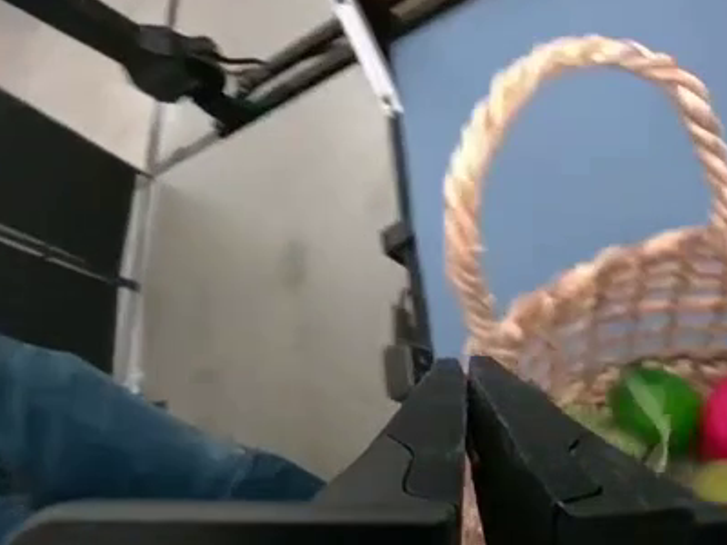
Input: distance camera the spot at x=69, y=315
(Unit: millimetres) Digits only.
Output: 2096
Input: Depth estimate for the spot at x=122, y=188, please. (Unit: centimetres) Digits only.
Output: 248.3
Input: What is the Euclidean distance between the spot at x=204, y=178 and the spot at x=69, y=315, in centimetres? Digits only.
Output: 71.1
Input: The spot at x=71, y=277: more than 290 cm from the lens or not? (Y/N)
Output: N.
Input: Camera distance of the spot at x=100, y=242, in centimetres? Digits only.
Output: 230.4
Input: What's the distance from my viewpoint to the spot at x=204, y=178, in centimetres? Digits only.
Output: 239.0
